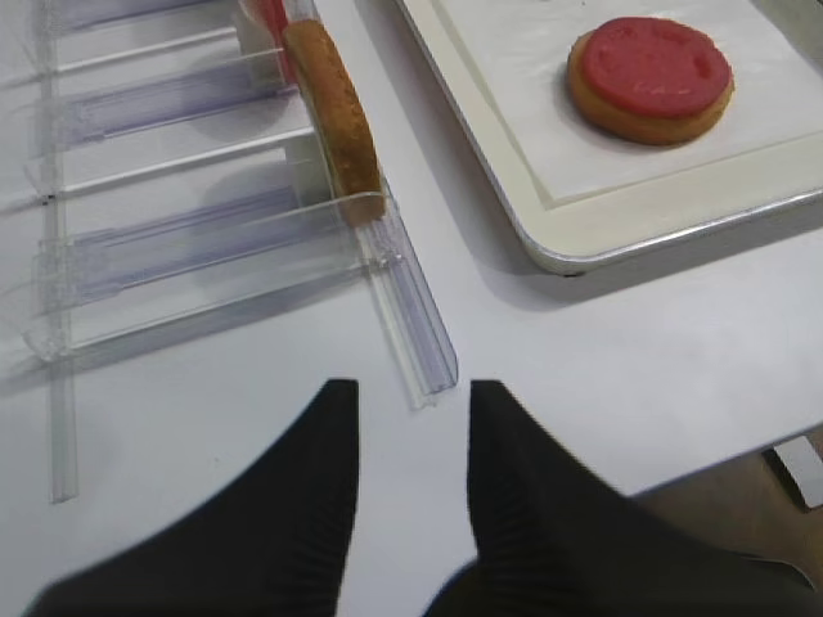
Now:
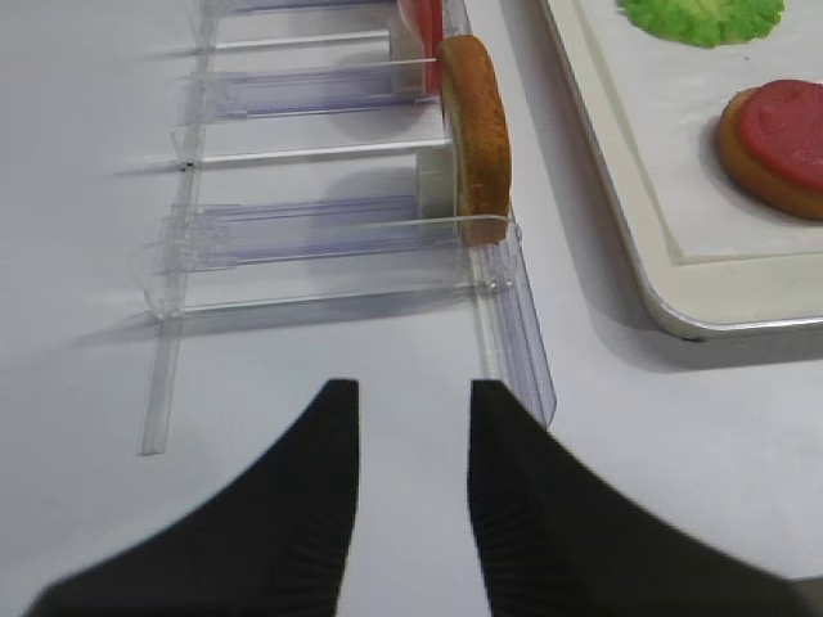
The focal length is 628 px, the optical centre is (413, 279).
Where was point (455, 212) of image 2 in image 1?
[333, 196]
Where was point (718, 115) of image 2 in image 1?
[564, 61]
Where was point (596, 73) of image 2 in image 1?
[447, 39]
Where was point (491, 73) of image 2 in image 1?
[334, 55]
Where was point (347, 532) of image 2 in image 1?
on the gripper
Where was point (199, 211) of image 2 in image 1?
[70, 243]
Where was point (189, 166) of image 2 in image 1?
[51, 198]
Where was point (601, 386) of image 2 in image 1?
[498, 335]
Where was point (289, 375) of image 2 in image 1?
[196, 389]
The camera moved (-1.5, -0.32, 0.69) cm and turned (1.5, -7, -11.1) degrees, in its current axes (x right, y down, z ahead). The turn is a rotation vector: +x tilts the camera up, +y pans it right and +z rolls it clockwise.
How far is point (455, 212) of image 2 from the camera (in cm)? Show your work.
Match in image 1: (333, 196)
Lens distortion: small
Corrected for the turn = (333, 196) rotated by (-1.5, 7, 11.1) degrees = (425, 207)
Disparity in x = 425 − 455 = -30 px
Pixels from centre = 425 − 413 = 12 px
Depth = (focal length × move right − pixels from centre × move ahead) / disparity = (628 × (-1.5) − 12 × 0.69) / (-30) = (-942 − 8.28) / (-30) = -950.28 / (-30) = 31.7 cm
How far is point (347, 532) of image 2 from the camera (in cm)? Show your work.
Match in image 1: it moves with the camera, so can't triangulate
Depth by eye ≈ 10.5 cm
